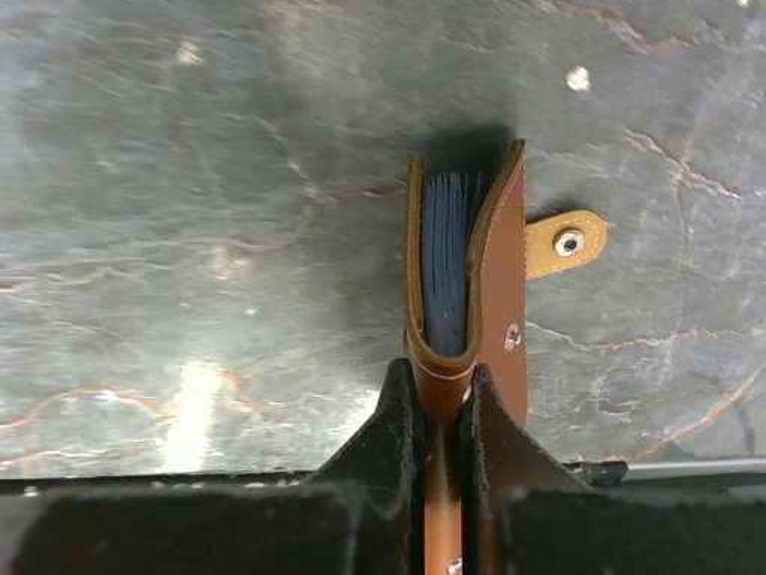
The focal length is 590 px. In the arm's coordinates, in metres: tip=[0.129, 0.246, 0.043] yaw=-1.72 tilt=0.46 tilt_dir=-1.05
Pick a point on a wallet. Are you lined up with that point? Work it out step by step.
Wallet: pixel (473, 252)
Where the gripper would land: (398, 298)
Error right in the picture ~ 0.007 m
Error up in the picture ~ 0.036 m
Picture right, in the arm's axes = (cos(yaw), sin(yaw)) = (cos(-1.72), sin(-1.72)) = (-0.149, -0.989)
Picture up, in the arm's axes = (-sin(yaw), cos(yaw)) = (0.989, -0.149)
Move = error right * picture right + error up * picture up = 0.007 * (-0.149, -0.989) + 0.036 * (0.989, -0.149) = (0.035, -0.012) m
Target = tip + move = (0.129, 0.246) + (0.035, -0.012) = (0.164, 0.234) m
Distance to move = sqrt(0.035**2 + (-0.012)**2) = 0.037 m
Lined up (within 0.02 m)? 0.037 >= 0.02, so no
